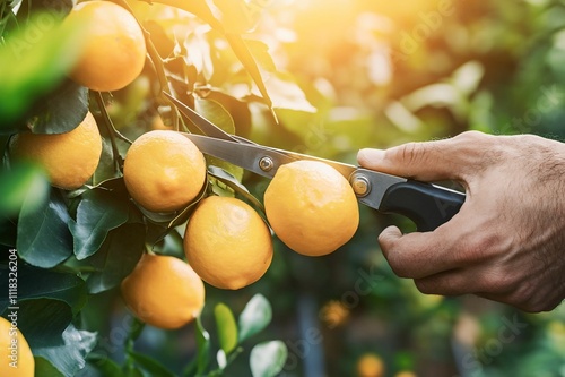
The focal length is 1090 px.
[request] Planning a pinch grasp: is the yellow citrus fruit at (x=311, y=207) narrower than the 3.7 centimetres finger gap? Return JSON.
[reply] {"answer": false}
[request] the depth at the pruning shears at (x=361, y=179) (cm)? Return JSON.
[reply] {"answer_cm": 68.3}
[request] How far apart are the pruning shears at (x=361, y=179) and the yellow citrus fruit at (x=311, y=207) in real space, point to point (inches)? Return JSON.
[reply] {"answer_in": 2.9}
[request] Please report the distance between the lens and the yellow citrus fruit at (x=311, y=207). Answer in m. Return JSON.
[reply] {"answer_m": 0.620}
